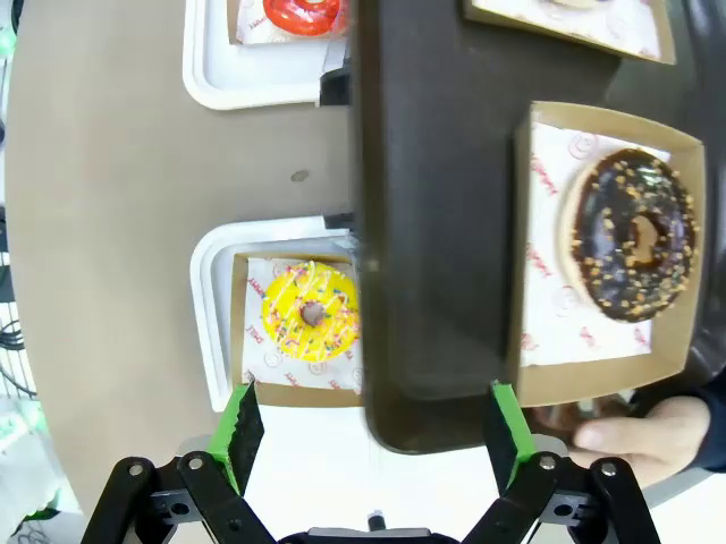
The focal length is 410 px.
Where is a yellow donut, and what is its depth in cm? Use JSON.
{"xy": [311, 300], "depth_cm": 36.3}
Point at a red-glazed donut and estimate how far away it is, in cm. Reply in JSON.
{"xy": [303, 17], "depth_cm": 31.5}
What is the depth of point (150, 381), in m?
0.391
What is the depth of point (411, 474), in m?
0.435
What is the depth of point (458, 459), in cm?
44.0
